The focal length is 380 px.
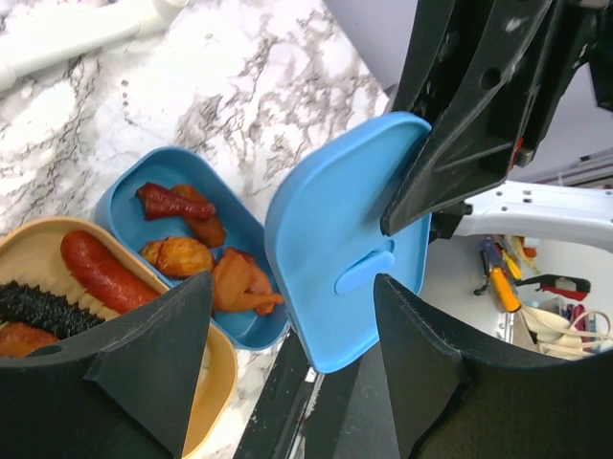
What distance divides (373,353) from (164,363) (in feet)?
1.41

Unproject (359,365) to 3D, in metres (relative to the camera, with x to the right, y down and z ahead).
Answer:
(0.063, 0.165, 0.470)

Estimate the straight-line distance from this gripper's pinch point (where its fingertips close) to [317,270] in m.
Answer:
0.04

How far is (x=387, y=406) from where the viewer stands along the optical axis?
0.49 meters

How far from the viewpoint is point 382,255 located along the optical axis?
21.6 centimetres

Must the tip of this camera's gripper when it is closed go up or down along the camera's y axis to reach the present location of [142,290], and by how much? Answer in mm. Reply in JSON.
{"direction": "down", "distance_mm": 23}

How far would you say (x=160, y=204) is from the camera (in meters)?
0.30

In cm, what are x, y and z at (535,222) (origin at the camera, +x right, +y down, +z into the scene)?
(24.6, -1.3, 40.4)

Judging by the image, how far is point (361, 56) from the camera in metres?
0.65

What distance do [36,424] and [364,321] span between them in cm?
21.9

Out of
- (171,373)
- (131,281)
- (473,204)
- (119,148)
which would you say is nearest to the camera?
(171,373)

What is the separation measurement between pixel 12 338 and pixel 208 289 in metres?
0.16

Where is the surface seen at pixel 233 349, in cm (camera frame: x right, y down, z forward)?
(-6.2, 9.4, 30.4)

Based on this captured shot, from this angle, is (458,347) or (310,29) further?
(310,29)

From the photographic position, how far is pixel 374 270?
0.724ft

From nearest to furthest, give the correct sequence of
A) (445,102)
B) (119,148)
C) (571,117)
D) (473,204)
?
(445,102), (119,148), (473,204), (571,117)

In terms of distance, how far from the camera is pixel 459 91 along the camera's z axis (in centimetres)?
16.5

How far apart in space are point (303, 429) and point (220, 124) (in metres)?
0.33

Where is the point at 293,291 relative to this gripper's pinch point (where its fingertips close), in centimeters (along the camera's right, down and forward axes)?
(-0.1, 0.9, 3.3)

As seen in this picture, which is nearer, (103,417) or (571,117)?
(103,417)

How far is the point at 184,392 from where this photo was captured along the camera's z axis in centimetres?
11.5

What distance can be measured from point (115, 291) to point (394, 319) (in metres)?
0.22

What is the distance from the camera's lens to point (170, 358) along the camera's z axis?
0.337ft

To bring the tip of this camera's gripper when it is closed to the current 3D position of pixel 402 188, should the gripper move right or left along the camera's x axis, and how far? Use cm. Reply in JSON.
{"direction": "right", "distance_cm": 5.0}

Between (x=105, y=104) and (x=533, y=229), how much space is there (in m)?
0.44

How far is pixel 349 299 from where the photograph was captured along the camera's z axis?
0.23 meters

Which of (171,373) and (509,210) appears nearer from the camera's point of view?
(171,373)
